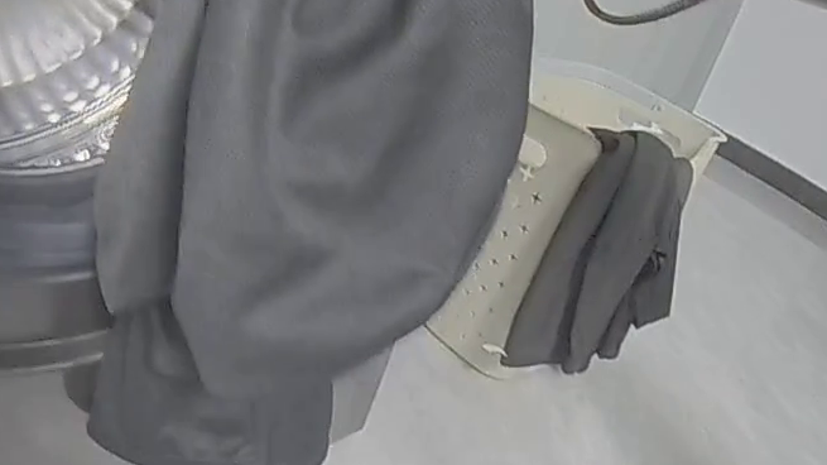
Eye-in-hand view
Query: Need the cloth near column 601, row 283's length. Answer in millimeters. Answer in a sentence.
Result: The true length of the cloth near column 601, row 283, not its pixel size, is 274 mm.
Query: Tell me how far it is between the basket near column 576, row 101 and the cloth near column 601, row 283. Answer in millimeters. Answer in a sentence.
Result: distance from the basket near column 576, row 101 to the cloth near column 601, row 283 is roughly 442 mm
